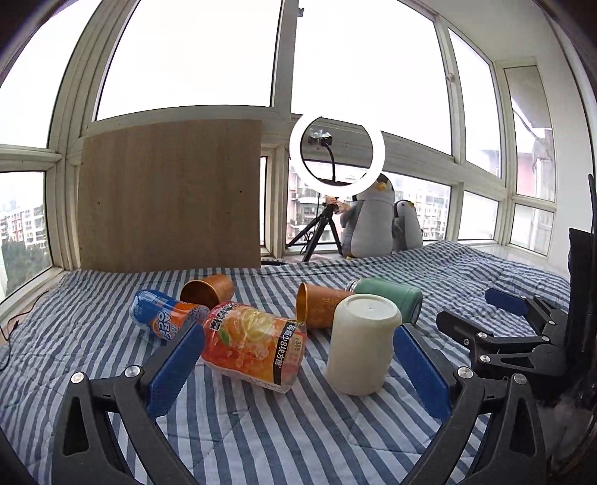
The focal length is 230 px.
Q: Tell me whether the spot at pixel 211,279 is closer to the camera than the spot at pixel 434,397. Reply YES or NO.
A: NO.
Q: Which would the camera see as farther away: the spot at pixel 329,181 or the spot at pixel 156,222? Answer in a sentence.
A: Of the spot at pixel 329,181 and the spot at pixel 156,222, the one farther from the camera is the spot at pixel 329,181.
Q: Depth reading at the spot at pixel 247,189? Round it. Answer in a sentence.
A: The estimated depth of the spot at pixel 247,189 from the camera is 57 cm.
Q: Is the spot at pixel 241,151 nearer than 40 cm to the camera or not? Reply YES or NO.
A: NO.
Q: How far is the spot at pixel 156,222 to the spot at pixel 241,151? Round it. Answer in a sentence.
A: The distance of the spot at pixel 156,222 from the spot at pixel 241,151 is about 29 cm.
Q: Tell me if the spot at pixel 439,260 is nearer to the camera than 100 cm. Reply YES or NO.
A: YES.
